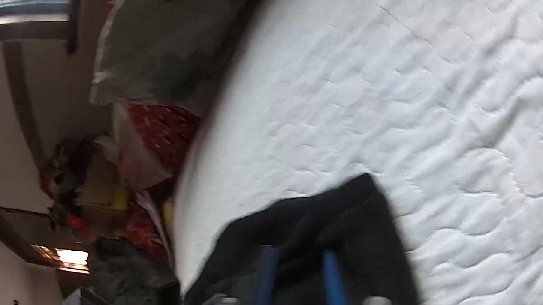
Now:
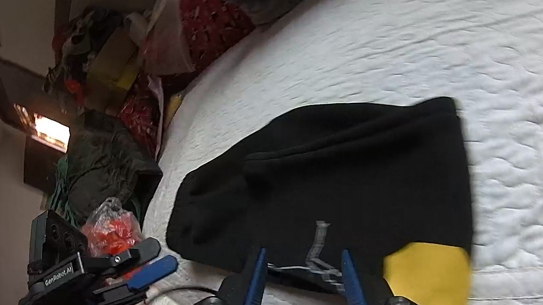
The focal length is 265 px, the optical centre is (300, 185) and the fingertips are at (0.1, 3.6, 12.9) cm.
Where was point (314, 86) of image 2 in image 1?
[242, 185]
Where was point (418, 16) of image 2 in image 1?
[306, 56]
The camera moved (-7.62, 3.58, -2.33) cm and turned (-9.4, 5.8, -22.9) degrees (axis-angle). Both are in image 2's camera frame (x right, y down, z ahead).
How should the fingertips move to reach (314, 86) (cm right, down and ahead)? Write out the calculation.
In image 1: (242, 185)
Lens distortion: small
Corrected for the turn = (242, 185) rotated by (9.4, -5.8, 22.9) degrees = (226, 112)
Disparity in x = 226 − 314 = -88 px
Pixels from centre = 226 − 300 = -74 px
Depth = (focal length × move right − pixels from centre × move ahead) / disparity = (265 × (-7.62) − (-74) × (-2.33)) / (-88) = (-2019.3 − 172.42) / (-88) = -2191.72 / (-88) = 24.9 cm
Right of the camera ≈ 1.4 cm
Down from the camera ≈ -9.8 cm
From the fingertips = (right, down, depth) − fingertips = (1.4, -9.8, 24.9) − (0.1, 3.6, 12.9) = (1.3, -13.4, 12.0) cm
Is that point where the fingertips would close? no
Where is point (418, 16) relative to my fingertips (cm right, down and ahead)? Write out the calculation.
In image 1: (306, 56)
Lens distortion: too large to triangulate
Estimated depth ≈ 18.2 cm
Right of the camera ≈ 10.5 cm
Down from the camera ≈ -15.0 cm
From the fingertips = (right, down, depth) − fingertips = (10.5, -15.0, 18.2) − (0.1, 3.6, 12.9) = (10.4, -18.6, 5.3) cm
Is that point where the fingertips would close? no
